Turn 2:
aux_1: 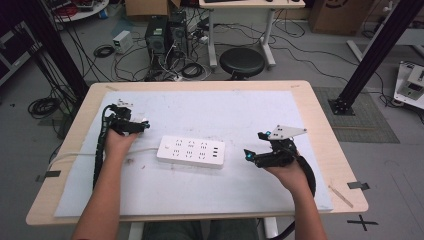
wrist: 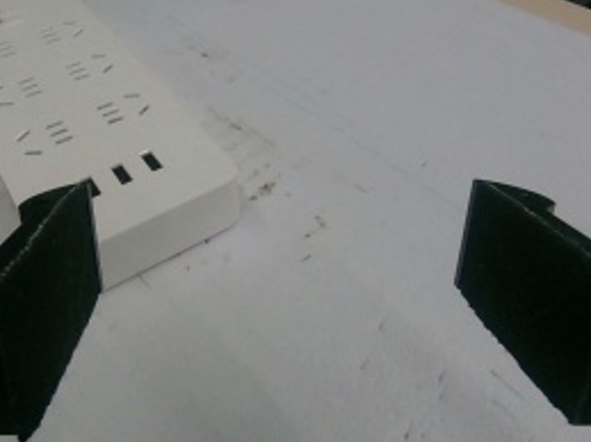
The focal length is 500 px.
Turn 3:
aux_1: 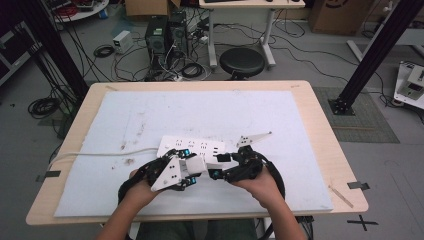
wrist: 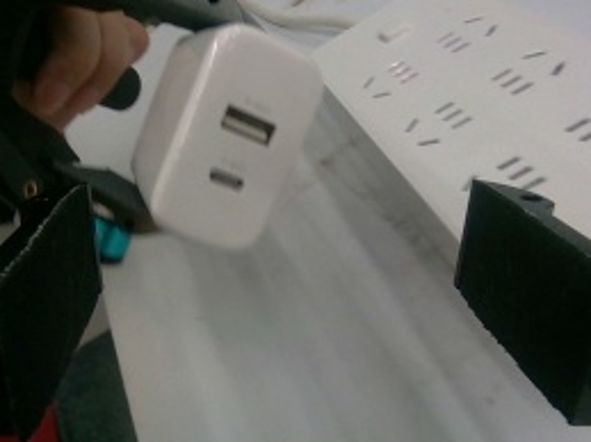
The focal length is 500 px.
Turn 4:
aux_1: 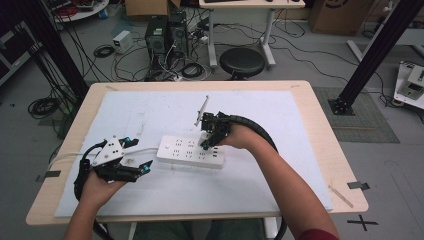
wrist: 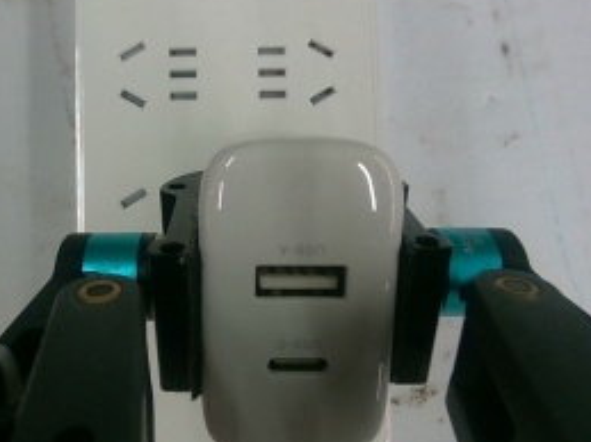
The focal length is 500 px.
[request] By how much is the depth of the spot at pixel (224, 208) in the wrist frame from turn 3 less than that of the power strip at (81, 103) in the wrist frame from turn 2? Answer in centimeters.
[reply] 10.5
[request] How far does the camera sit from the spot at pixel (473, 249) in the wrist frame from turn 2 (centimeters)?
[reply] 10.9
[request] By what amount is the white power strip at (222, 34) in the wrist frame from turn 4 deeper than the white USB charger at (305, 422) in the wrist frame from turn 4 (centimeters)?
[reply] 5.3
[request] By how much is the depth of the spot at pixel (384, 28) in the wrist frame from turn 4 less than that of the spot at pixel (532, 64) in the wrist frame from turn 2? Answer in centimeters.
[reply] 15.1
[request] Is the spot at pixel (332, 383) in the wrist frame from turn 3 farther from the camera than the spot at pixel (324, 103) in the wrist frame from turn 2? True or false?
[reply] false
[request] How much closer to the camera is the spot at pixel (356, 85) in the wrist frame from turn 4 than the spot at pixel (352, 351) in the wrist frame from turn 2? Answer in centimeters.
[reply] 4.5
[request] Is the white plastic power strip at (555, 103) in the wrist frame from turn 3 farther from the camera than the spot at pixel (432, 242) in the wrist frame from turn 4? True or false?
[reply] true
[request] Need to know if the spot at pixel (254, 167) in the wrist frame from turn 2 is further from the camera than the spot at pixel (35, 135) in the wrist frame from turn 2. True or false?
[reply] true
